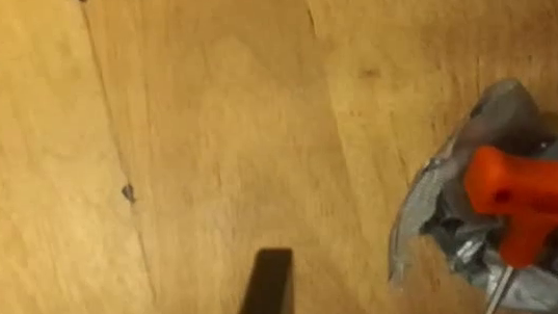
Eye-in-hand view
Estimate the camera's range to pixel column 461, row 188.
190 millimeters
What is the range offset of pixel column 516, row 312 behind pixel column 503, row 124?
40 millimeters
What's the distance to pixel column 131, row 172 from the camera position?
259 millimeters
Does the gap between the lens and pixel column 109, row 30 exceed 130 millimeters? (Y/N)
Y
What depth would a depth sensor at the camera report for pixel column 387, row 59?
232 millimeters
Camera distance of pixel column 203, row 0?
247 millimeters
